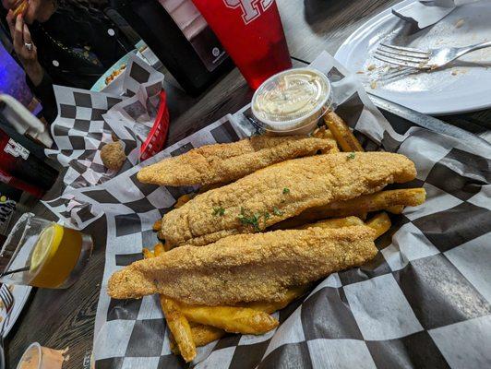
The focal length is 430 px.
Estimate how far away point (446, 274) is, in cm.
28.3
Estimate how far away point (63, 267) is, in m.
0.51
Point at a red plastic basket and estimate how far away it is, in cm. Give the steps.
Position in the image: (157, 131)
Edge pixels: (145, 160), (166, 94)
Span in pixels = sqrt((166 - 145)**2 + (160 - 94)**2) = 69 px
Physical span ~ 8.6 cm
Depth = focal length * physical span / span in pixels = 430 * 8.6 / 69 = 53.6 cm
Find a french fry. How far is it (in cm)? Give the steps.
Position in the image: (359, 207)
Edge pixels: (272, 227), (425, 192)
Span in pixels = sqrt((425 - 272)**2 + (227 - 192)**2) = 157 px
Physical span ~ 12.2 cm
Depth = focal length * physical span / span in pixels = 430 * 12.2 / 157 = 33.4 cm
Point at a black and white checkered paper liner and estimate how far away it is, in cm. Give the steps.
Position in the image: (103, 121)
Edge pixels: (63, 177), (153, 69)
Span in pixels = sqrt((153 - 63)**2 + (177 - 69)**2) = 141 px
Physical span ~ 19.1 cm
Depth = focal length * physical span / span in pixels = 430 * 19.1 / 141 = 58.2 cm
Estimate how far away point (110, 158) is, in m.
0.55
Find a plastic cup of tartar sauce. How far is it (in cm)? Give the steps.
Position in the image: (292, 101)
Edge pixels: (255, 117), (329, 85)
Span in pixels = sqrt((329 - 255)**2 + (117 - 85)**2) = 81 px
Physical span ~ 7.7 cm
Depth = focal length * physical span / span in pixels = 430 * 7.7 / 81 = 40.9 cm
